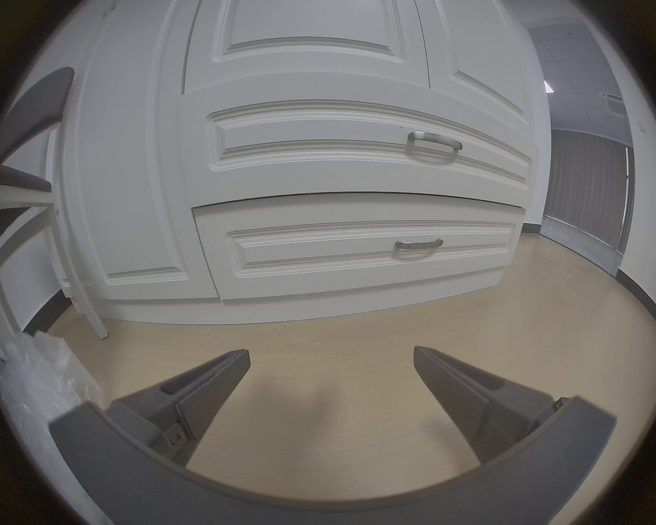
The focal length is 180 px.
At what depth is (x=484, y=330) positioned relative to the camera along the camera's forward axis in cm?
30.9

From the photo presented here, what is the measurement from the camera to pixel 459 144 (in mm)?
224

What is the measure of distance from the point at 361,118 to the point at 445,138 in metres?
0.146

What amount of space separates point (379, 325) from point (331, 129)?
369 mm

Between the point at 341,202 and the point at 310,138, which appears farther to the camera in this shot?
the point at 341,202

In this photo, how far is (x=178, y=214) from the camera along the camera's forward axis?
0.236 meters

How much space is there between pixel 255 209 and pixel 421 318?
40.5 cm

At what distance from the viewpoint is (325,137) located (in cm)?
21.5

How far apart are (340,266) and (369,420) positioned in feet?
0.830

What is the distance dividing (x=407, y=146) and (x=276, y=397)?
0.436 m

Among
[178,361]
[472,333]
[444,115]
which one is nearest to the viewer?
[444,115]

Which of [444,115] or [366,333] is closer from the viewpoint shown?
[444,115]

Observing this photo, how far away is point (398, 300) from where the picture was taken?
15.52 inches

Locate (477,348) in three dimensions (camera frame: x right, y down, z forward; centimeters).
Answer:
(30.6, 17.3, 27.3)

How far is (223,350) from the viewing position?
302 mm

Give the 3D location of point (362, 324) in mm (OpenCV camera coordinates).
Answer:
(75, 132, 367)

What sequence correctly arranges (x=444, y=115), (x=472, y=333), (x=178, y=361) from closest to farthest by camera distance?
1. (x=444, y=115)
2. (x=178, y=361)
3. (x=472, y=333)

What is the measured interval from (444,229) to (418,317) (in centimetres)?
20.3

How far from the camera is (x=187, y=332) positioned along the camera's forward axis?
332mm

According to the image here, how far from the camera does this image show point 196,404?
0.044 m

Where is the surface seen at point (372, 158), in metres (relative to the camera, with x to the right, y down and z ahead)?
(0.067, -0.156, 0.237)

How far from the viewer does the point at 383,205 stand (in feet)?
0.919

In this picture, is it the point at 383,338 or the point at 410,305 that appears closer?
the point at 383,338
